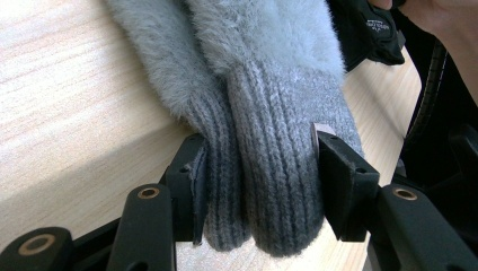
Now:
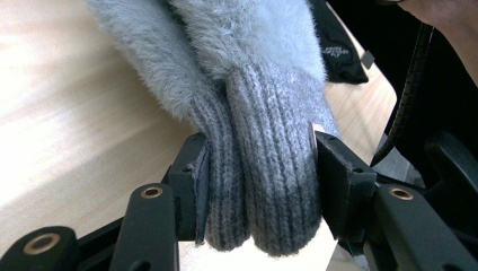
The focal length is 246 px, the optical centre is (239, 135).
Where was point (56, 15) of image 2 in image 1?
out of view
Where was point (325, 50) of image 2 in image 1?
[366, 23]
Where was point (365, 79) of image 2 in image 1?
[402, 60]
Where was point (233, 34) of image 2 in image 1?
moved
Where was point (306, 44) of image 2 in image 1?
moved
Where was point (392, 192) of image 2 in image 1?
on the gripper
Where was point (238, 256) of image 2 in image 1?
hidden
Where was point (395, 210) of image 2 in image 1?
on the gripper
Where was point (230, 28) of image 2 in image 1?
moved
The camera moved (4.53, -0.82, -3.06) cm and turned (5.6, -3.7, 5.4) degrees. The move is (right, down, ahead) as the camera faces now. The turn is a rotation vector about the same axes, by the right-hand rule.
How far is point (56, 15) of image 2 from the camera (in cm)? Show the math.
In image 1: out of view, so can't triangulate
Depth by eye ≈ 16.5 cm
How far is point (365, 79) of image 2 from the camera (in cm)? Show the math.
In image 1: (402, 60)
Lens distortion: small
Without the rotation = (402, 60) rotated by (-5.6, 3.7, -5.4) degrees = (414, 67)
Shift in x = 414 - 365 = 49 px
Pixels from centre = 414 - 239 = 175 px
Depth = (focal length * move right - pixels from centre * move ahead) / shift = (246 * 4.53 - 175 * (-3.06)) / 49 = (1114.38 - (-535.5)) / 49 = 1649.88 / 49 = 33.7 cm
